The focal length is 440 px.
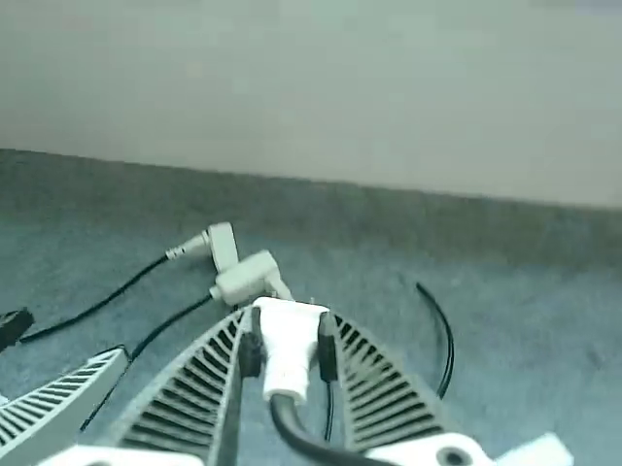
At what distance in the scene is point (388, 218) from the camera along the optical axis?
1.418 ft

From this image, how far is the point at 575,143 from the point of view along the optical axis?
1.390ft

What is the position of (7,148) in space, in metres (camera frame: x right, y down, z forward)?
(-0.372, -0.102, 0.519)

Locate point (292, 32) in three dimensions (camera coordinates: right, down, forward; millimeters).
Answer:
(-26, -175, 382)

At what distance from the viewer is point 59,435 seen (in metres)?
0.16

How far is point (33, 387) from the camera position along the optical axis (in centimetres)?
31.8

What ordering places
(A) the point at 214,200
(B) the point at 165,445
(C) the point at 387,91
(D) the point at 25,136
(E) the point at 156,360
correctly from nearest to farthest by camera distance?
(B) the point at 165,445
(E) the point at 156,360
(C) the point at 387,91
(A) the point at 214,200
(D) the point at 25,136

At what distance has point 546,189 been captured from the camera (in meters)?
0.46

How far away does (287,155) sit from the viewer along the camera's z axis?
47.7 cm

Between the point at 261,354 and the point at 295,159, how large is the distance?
0.38 meters

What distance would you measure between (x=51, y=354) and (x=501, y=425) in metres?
0.33

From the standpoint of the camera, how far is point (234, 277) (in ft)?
1.13

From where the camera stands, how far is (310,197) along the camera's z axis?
0.45m

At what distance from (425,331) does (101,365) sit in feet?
0.78

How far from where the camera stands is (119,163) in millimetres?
490

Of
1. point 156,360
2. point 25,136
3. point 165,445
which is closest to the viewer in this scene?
point 165,445

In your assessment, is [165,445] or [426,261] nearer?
[165,445]

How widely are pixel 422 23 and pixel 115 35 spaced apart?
10.87 inches

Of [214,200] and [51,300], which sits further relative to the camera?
[214,200]

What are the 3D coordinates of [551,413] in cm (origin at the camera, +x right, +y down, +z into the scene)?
(15.9, 12.4, 30.4)

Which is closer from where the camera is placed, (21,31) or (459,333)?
(459,333)

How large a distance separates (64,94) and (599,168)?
0.55 m

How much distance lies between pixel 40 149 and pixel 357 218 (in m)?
0.38
